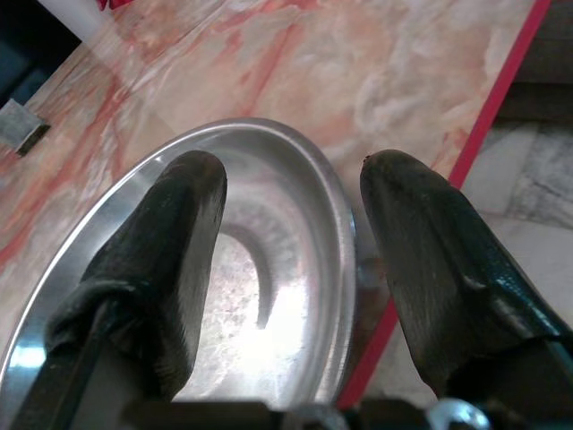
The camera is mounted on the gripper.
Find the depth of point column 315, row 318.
approximately 0.141m
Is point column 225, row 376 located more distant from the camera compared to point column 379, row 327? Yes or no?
yes
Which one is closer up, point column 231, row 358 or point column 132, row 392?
point column 132, row 392
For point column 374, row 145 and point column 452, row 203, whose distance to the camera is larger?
point column 374, row 145
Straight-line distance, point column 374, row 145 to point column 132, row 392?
approximately 0.154m
